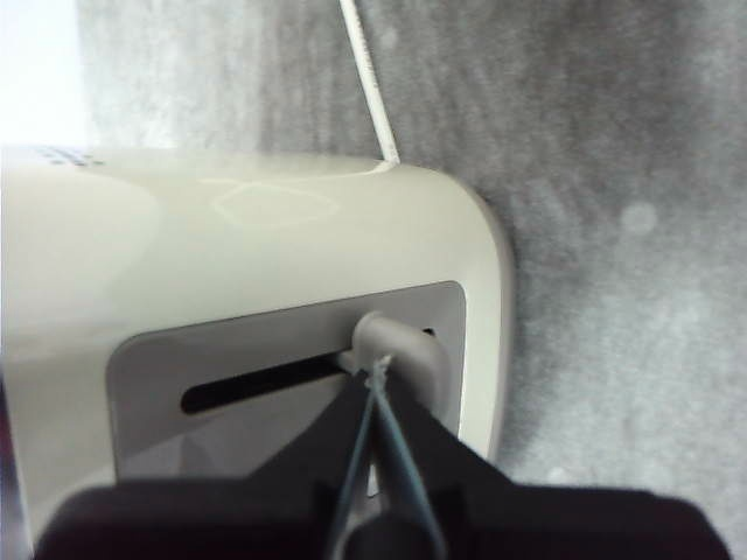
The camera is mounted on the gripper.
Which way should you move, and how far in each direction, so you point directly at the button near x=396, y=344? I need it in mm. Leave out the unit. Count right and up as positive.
(2, 7)

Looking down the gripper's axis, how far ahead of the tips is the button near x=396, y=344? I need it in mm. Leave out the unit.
16

